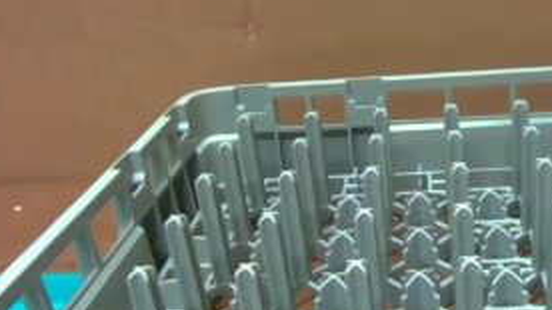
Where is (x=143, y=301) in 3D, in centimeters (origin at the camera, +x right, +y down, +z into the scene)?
(-6.5, 7.3, 33.7)

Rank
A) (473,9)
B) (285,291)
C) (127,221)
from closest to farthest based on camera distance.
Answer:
(285,291) → (127,221) → (473,9)

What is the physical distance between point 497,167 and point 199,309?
27.4cm

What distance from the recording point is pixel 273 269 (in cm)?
38.1

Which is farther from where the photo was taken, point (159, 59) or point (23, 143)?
point (23, 143)

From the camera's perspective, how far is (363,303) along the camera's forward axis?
1.042 feet

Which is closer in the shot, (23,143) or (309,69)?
(309,69)

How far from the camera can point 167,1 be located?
0.61 meters

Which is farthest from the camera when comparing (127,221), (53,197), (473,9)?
(53,197)

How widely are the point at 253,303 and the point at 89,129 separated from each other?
0.40m

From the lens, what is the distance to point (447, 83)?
1.718 ft

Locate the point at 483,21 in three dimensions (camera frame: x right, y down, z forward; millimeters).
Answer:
(183, -119, 556)

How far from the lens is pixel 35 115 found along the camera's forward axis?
2.240 feet

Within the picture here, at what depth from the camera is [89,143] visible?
0.68 m

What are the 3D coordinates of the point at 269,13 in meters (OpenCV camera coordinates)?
(-0.004, -0.126, 0.593)

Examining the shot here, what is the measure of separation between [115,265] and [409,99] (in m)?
0.29

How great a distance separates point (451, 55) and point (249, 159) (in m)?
0.20

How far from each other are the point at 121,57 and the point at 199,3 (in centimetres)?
9.4

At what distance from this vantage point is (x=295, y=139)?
56.2 cm

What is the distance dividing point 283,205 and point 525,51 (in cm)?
27.1

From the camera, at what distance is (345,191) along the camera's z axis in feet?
1.76

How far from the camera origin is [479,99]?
1.808ft

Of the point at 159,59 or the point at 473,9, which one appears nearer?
the point at 473,9
